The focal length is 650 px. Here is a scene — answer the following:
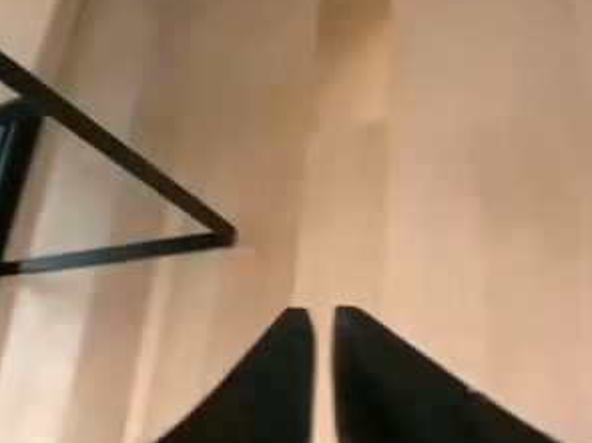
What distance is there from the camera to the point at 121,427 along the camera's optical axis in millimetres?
338

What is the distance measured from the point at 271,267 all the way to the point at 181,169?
10.3 cm

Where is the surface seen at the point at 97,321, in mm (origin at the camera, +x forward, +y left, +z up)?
(380, 119, -60)

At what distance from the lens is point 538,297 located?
268 mm

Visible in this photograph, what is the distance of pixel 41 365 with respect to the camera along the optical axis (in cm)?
38.7

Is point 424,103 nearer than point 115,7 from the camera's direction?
Yes

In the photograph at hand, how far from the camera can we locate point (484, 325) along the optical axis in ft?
0.90

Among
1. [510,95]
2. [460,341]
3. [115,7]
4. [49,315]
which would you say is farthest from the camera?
[115,7]

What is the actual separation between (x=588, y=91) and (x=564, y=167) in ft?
0.13

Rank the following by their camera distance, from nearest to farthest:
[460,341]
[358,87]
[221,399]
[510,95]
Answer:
[221,399] < [460,341] < [510,95] < [358,87]

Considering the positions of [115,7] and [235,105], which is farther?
[115,7]

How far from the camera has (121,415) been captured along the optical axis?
1.120ft

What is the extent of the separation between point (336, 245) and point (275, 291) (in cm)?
3.9

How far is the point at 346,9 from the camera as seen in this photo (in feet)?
1.29

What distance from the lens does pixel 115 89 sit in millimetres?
473

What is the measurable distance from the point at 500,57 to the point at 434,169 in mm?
66

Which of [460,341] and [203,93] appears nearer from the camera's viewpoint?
[460,341]

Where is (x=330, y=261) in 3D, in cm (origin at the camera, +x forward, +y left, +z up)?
(32.2, -1.6, -2.0)

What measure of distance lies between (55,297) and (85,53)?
21.4 centimetres

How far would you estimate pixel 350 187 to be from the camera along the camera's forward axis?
33.5 cm

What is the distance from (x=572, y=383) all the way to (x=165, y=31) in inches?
14.25

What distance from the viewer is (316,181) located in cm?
34.7

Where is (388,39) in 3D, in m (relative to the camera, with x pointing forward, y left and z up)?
(0.366, -0.051, 0.102)
